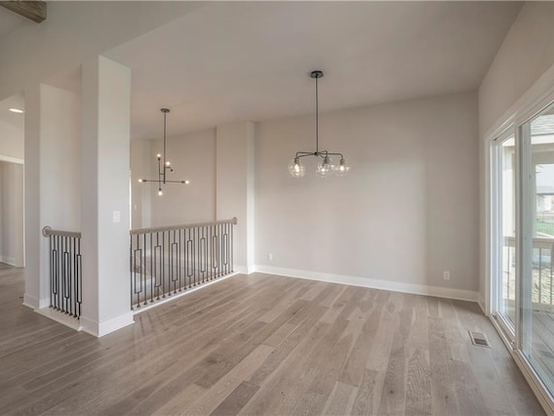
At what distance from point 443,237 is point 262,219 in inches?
120

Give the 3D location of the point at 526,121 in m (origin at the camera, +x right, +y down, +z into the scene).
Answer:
(2.03, -0.70, 2.19)

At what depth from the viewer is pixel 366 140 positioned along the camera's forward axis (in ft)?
14.3

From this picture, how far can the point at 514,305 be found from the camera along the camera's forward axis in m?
2.63

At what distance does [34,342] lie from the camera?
2.70 metres

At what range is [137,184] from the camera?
23.5 ft

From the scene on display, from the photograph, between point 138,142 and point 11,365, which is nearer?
point 11,365

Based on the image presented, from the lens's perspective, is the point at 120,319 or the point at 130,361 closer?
the point at 130,361

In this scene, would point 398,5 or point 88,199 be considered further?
point 88,199

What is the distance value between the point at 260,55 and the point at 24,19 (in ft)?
10.8

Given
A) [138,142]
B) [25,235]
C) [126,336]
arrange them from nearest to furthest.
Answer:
[126,336], [25,235], [138,142]

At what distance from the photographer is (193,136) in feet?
20.4

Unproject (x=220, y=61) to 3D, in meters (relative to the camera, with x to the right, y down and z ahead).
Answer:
(-0.61, -1.61, 2.97)

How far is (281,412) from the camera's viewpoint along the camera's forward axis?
178 centimetres

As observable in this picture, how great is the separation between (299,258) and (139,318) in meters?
2.71

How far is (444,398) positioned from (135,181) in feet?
24.7

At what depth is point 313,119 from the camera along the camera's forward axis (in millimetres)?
4765

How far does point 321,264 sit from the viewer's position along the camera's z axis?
15.6ft

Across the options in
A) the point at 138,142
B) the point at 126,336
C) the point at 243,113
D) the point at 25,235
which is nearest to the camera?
the point at 126,336

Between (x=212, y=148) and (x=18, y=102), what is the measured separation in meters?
3.10

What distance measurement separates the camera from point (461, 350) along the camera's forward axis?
2.51 metres

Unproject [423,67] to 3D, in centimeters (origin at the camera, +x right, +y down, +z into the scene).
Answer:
(169, -161, 310)

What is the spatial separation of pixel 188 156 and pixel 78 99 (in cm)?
263
